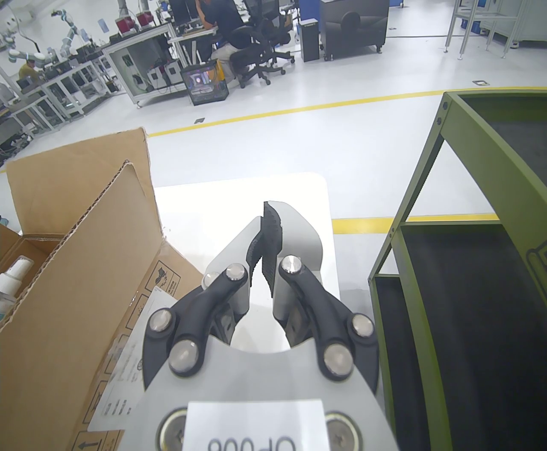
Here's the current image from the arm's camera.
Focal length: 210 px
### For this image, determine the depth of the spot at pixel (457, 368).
1.1 feet

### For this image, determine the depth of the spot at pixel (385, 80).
6.7 feet

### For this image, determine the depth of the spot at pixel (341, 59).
8.8 feet

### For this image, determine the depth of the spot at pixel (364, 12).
7.5 feet

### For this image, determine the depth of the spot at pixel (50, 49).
11.5 feet

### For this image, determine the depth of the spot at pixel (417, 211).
3.4 feet

